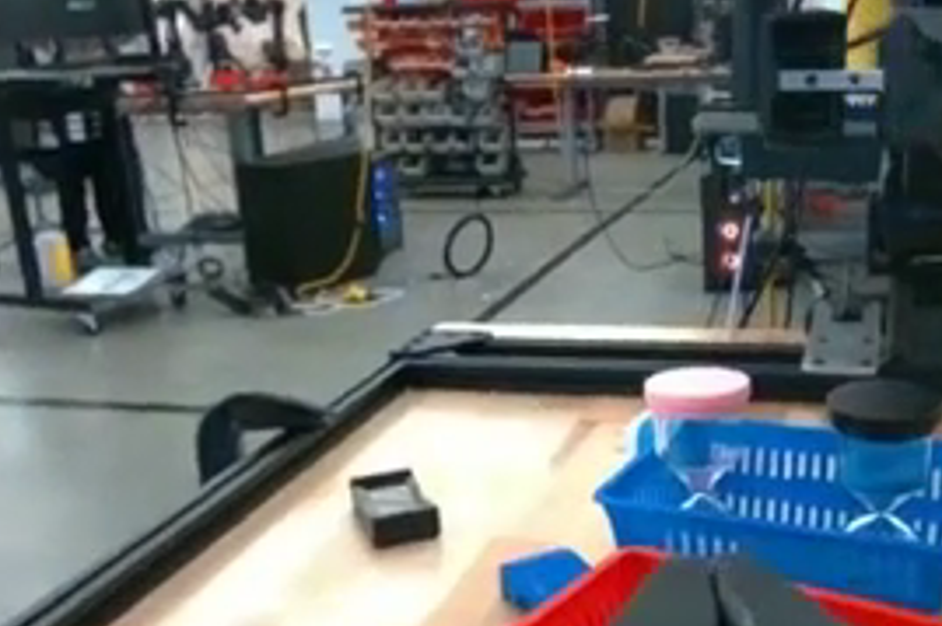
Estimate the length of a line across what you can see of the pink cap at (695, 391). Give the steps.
Physical size ≈ 4.3 cm
Edge pixels: (646, 391), (751, 391)
Size in the image = 751 - 646 = 105 px
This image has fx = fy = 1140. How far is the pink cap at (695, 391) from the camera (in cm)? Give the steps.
Distance from the camera = focal length * physical size / size in the image = 1140 * 4.3 / 105 = 46.7 cm
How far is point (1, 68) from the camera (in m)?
3.982
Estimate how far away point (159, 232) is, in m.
4.794
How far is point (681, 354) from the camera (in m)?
0.817
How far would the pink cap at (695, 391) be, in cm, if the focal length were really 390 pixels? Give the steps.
Distance from the camera = focal length * physical size / size in the image = 390 * 4.3 / 105 = 16.0 cm
